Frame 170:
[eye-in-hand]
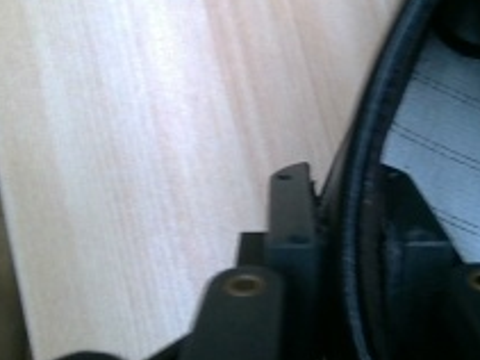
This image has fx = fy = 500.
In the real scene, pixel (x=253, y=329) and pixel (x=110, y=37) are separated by 14.5 cm, point to point.
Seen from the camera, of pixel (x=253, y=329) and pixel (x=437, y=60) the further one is pixel (x=437, y=60).
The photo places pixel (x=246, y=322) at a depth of 6.4 cm.
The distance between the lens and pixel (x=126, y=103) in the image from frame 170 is 17.8 cm.
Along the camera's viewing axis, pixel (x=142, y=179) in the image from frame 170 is 17.5 cm out.
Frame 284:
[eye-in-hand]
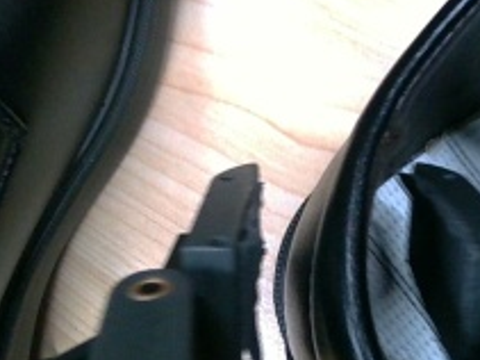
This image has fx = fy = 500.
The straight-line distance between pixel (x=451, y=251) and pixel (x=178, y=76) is 12.2 cm.
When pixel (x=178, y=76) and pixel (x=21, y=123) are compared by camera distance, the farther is pixel (x=178, y=76).
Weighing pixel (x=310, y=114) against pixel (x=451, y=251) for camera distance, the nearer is pixel (x=451, y=251).
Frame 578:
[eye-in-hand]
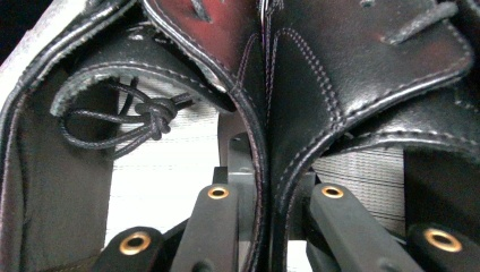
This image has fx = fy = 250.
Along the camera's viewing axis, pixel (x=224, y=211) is 6.6 cm out.
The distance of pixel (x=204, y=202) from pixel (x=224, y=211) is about 0.7 cm.
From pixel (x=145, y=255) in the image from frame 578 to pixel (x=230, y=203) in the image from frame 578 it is 2.5 cm.
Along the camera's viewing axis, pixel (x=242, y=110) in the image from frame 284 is 16.6 cm out.
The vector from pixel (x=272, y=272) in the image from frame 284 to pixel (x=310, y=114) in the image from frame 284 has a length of 5.2 cm.
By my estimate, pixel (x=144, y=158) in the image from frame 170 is 17.5 cm from the camera.
